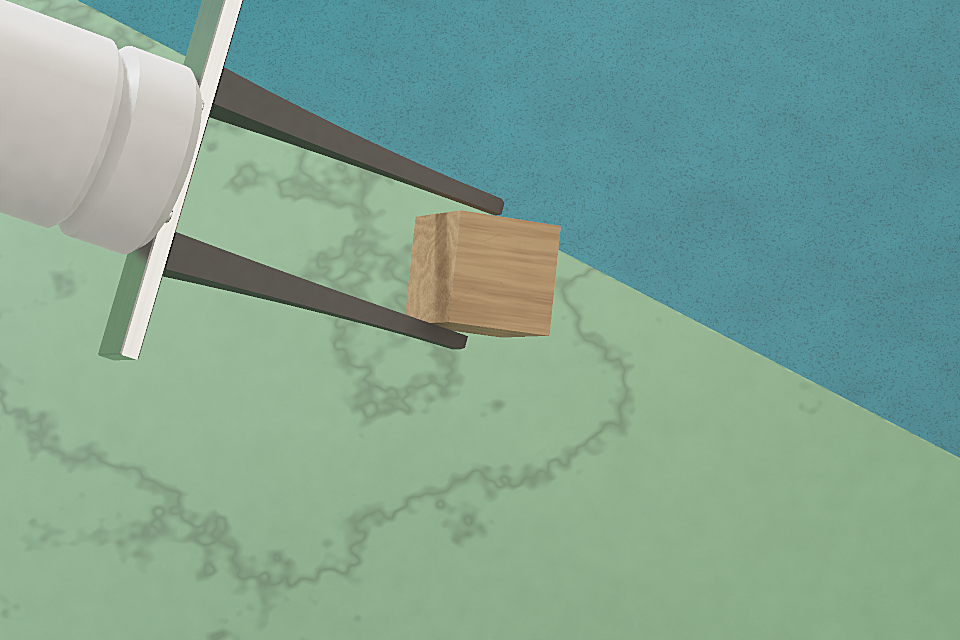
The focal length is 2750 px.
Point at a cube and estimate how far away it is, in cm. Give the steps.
Position in the image: (483, 274)
Opposite edges: (410, 266), (554, 281)
Size in the image = sqrt((554 - 410)**2 + (281 - 266)**2) = 145 px
Actual size ~ 4.8 cm
Depth = focal length * actual size / size in the image = 2750 * 4.8 / 145 = 91.0 cm
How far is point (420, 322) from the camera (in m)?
0.869
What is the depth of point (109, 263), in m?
1.101
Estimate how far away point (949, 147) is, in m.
2.072
